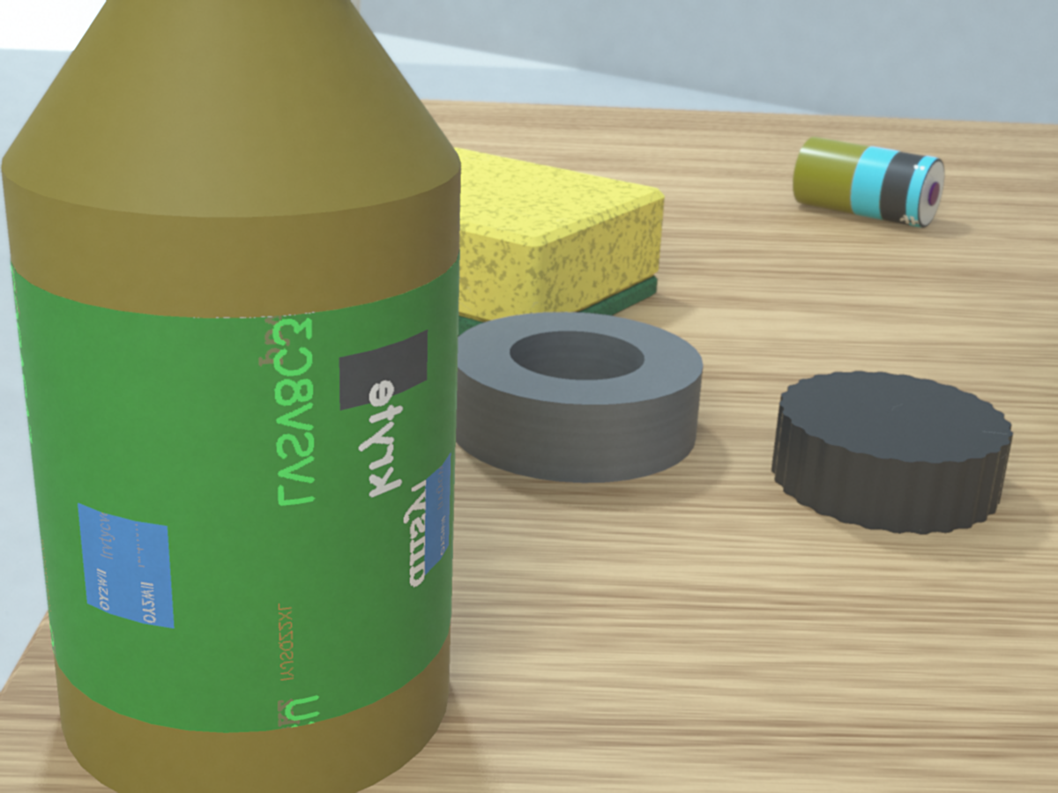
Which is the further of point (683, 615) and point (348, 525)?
point (683, 615)

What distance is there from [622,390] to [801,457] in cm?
4.2

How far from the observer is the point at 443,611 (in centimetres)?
21.7

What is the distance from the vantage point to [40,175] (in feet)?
0.57

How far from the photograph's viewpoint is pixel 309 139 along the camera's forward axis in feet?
0.57

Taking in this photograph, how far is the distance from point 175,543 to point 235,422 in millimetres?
20

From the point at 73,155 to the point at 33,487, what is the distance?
1676 mm

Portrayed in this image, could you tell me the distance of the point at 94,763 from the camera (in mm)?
207

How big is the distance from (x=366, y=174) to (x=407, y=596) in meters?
0.06

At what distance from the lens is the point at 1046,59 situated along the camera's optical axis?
372.8 cm

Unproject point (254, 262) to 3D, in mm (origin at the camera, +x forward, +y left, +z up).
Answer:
(170, 34, 16)

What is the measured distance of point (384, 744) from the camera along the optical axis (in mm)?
209

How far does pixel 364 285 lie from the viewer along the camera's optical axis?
0.18m

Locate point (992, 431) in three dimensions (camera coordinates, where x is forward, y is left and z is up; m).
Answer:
(0.301, -0.101, -0.008)

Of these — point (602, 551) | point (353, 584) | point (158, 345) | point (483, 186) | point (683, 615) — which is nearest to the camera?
point (158, 345)

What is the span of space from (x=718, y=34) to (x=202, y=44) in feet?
14.29

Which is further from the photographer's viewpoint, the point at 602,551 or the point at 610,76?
the point at 610,76

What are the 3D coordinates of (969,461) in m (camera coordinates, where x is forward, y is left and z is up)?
(0.288, -0.091, -0.013)

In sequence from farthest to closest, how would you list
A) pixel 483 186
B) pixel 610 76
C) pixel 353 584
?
pixel 610 76
pixel 483 186
pixel 353 584

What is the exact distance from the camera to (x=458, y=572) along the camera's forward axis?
0.27 meters

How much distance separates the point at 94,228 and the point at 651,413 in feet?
0.52

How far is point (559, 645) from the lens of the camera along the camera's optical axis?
0.25m

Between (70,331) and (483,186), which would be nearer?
(70,331)
